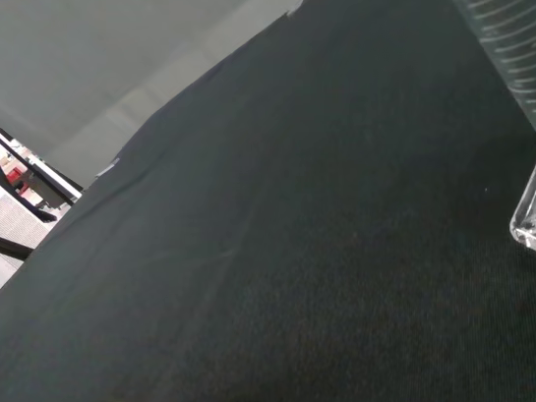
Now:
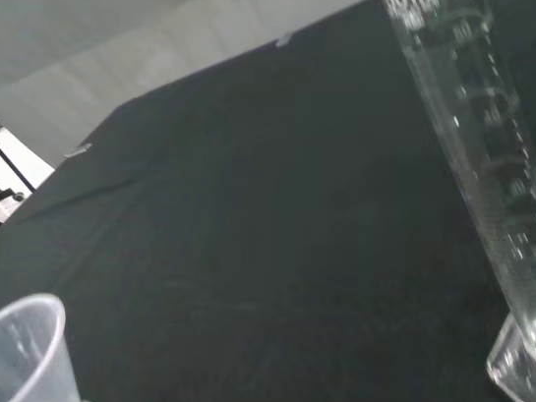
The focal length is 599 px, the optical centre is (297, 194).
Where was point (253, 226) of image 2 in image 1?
[246, 174]
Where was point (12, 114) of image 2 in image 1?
[77, 168]
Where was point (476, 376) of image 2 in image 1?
[499, 248]
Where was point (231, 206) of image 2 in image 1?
[228, 164]
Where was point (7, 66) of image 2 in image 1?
[64, 122]
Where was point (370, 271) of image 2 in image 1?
[365, 173]
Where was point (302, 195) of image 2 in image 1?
[298, 127]
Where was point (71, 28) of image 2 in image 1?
[115, 73]
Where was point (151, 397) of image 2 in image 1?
[121, 376]
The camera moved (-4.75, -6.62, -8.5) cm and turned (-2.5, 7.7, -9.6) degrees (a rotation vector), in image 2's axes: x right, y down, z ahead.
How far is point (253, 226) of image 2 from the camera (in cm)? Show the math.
In image 1: (246, 174)
Lens distortion: small
With the camera's turn undone = (246, 174) rotated by (2.5, -7.7, 9.6) degrees = (170, 132)
Shift in y = 132 - 226 = -94 px
Pixels from centre = 132 - 194 = -62 px
Depth = (focal length * move down - pixels from centre * move ahead) / shift = (599 * (-6.62) - (-62) * (-8.5)) / (-94) = (-3965.38 - 527) / (-94) = -4492.38 / (-94) = 47.8 cm
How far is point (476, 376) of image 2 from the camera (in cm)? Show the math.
In image 1: (499, 248)
Lens distortion: small
With the camera's turn undone = (499, 248) rotated by (2.5, -7.7, 9.6) degrees = (403, 246)
Shift in y = 246 - 376 = -130 px
Pixels from centre = 246 - 194 = 52 px
Depth = (focal length * move down - pixels from centre * move ahead) / shift = (599 * (-6.62) - 52 * (-8.5)) / (-130) = (-3965.38 - (-442)) / (-130) = -3523.38 / (-130) = 27.1 cm
